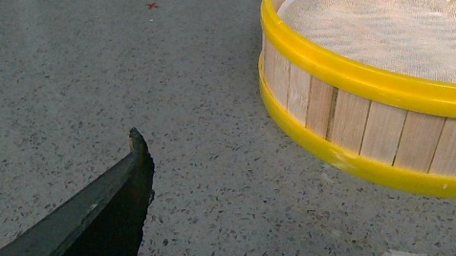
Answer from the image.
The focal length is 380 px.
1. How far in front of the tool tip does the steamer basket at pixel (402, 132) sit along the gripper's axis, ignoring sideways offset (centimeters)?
7.1
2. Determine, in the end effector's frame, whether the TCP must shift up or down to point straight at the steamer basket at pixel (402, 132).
down
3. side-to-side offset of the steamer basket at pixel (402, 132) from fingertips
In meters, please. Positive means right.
0.054
